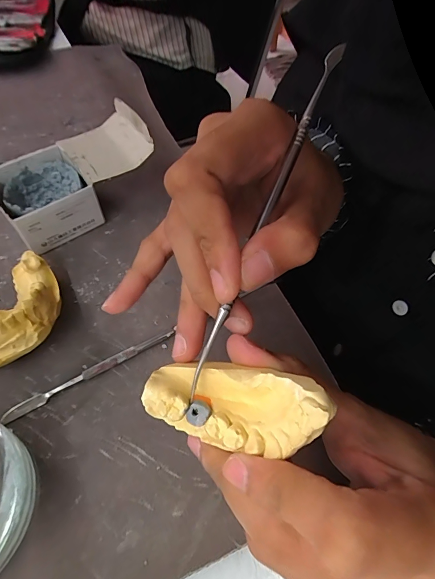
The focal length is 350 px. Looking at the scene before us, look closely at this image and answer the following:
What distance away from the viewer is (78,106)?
1.084 ft

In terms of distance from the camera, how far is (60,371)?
0.198 metres

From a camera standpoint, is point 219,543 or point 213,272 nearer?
point 213,272

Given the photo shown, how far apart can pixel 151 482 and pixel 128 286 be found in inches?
3.73

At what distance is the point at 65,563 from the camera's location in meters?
0.151

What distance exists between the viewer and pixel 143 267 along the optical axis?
162mm

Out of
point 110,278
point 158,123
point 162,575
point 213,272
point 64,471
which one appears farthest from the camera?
point 158,123

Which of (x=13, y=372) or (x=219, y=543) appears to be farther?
(x=13, y=372)

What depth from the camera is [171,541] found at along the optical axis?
0.156m

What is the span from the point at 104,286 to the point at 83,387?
0.066 m

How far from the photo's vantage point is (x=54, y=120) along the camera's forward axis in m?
0.319

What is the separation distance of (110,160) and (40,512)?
20.5cm

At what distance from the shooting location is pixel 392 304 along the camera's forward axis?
0.267 m

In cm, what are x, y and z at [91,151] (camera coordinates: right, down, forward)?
(-8.8, -9.7, 24.8)

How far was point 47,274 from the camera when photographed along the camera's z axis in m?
0.217

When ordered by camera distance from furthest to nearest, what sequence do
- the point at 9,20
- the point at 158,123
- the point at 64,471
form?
the point at 9,20, the point at 158,123, the point at 64,471

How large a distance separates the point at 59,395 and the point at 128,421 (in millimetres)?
41

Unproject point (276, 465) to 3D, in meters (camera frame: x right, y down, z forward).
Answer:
(0.017, 0.052, 0.105)

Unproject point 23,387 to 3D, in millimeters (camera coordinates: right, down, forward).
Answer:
(-105, 53, 193)

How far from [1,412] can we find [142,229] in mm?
142

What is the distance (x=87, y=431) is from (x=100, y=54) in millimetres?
396

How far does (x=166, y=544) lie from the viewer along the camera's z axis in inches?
6.09
